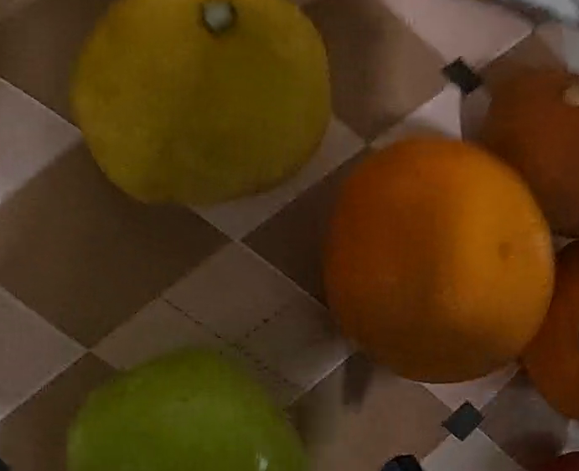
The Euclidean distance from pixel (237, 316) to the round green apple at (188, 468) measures 4.8 cm.
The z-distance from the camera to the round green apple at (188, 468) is 8.8 cm.
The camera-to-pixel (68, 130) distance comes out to 12.1 cm.
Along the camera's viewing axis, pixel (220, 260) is 13.0 cm out.
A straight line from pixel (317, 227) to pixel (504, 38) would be 10.6 cm long.
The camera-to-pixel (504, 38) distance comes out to 16.7 cm.
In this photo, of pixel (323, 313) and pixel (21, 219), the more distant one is pixel (323, 313).
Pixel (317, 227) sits 13.9 cm from the camera.
